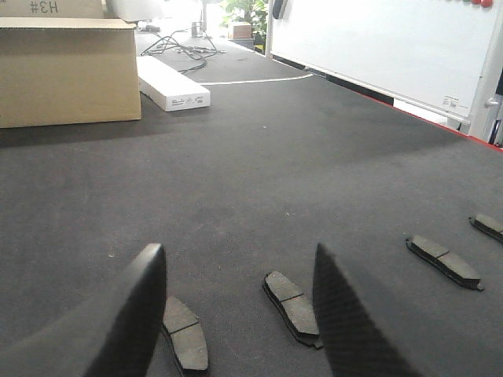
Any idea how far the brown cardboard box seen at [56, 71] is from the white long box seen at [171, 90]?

~32.0 centimeters.

